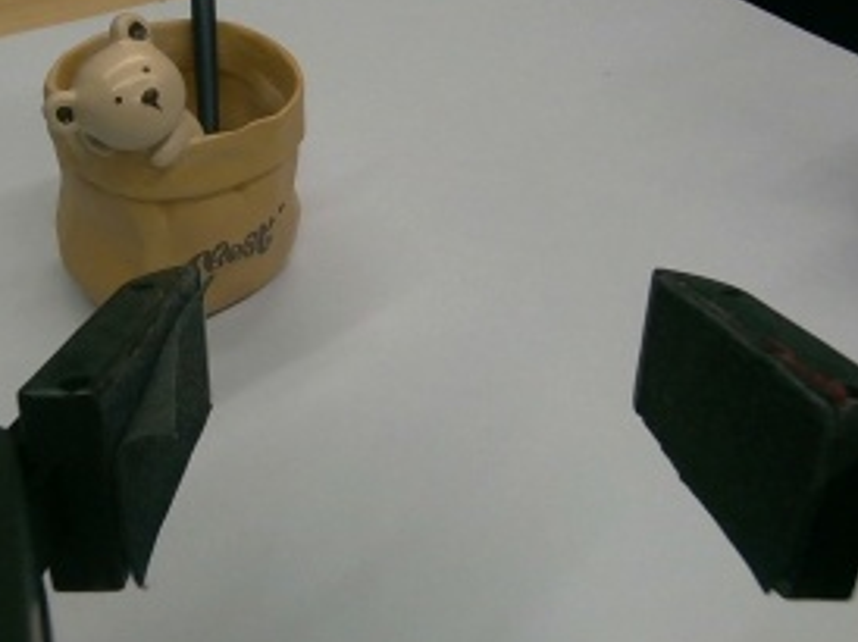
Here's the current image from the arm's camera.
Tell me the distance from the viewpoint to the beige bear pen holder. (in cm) Estimated at 19.1cm.
